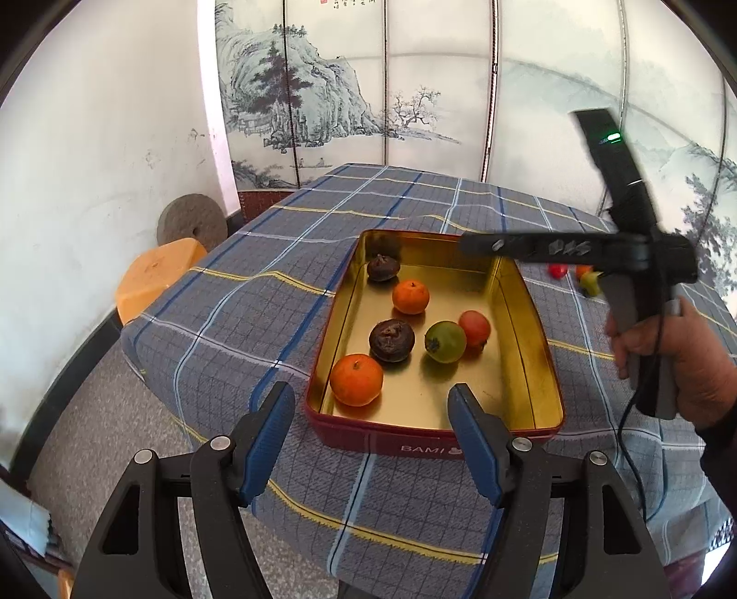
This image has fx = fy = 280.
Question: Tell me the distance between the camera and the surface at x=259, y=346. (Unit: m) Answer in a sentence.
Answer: The surface at x=259, y=346 is at a depth of 0.26 meters.

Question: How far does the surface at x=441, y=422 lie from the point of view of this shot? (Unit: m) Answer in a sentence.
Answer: The surface at x=441, y=422 lies at roughly 0.20 meters from the camera.

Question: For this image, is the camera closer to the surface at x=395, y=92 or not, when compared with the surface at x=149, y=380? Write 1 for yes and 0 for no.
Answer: 0

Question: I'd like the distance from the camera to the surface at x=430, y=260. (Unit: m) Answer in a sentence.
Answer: The distance from the camera to the surface at x=430, y=260 is 0.34 meters.

